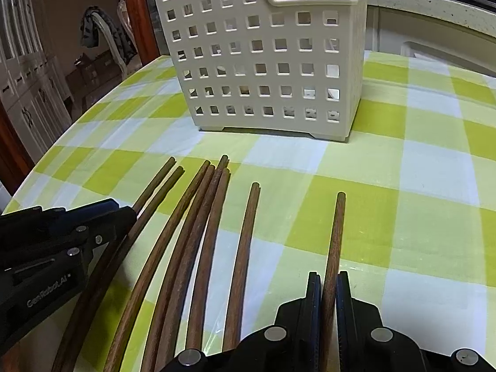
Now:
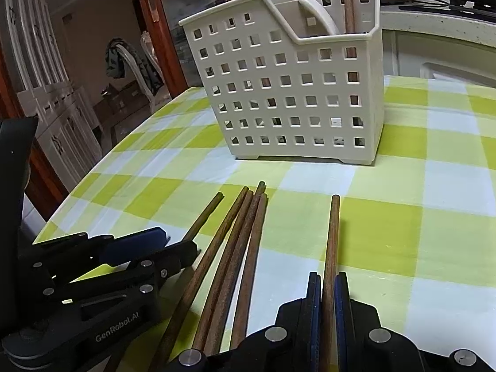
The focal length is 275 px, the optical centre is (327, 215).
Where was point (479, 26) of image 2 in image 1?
[468, 10]
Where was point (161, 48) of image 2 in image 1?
[136, 16]
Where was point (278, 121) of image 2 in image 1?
[246, 89]
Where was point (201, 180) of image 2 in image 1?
[162, 152]
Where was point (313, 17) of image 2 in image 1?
out of view
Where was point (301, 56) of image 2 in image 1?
[277, 19]
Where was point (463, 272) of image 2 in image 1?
[442, 264]
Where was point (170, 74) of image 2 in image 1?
[143, 42]
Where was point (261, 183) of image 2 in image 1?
[224, 156]
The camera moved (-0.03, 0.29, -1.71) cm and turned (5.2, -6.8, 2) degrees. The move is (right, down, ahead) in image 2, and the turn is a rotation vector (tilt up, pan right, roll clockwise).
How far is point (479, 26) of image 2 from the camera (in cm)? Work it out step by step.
Match in image 1: (468, 10)
Lens distortion: too large to triangulate
Depth ≈ 31.6 cm
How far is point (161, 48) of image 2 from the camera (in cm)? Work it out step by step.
Match in image 1: (136, 16)
Lens distortion: too large to triangulate
Depth ≈ 80.8 cm
